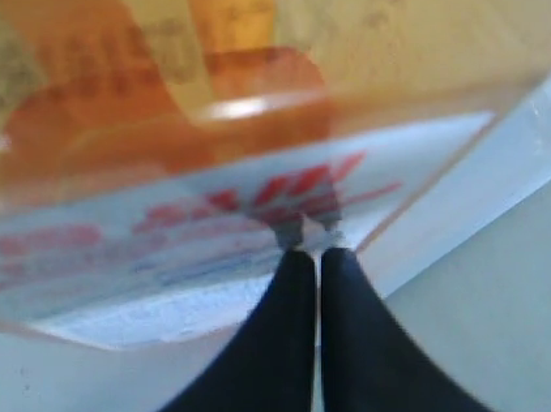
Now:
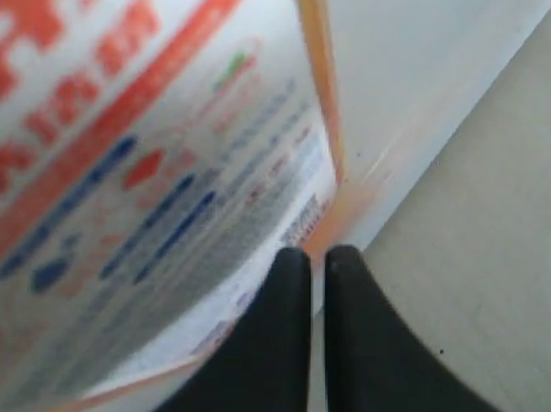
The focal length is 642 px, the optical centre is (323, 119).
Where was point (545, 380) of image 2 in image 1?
out of view
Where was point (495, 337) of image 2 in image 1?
out of view
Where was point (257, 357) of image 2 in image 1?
on the gripper
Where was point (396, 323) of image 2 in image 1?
on the gripper
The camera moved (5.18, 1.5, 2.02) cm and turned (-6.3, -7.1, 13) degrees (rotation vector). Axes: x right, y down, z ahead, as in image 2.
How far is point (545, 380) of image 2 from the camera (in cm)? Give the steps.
In image 1: out of view, so can't triangulate
Depth ≈ 18.4 cm
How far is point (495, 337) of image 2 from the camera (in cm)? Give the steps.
In image 1: out of view, so can't triangulate
Depth ≈ 18.9 cm
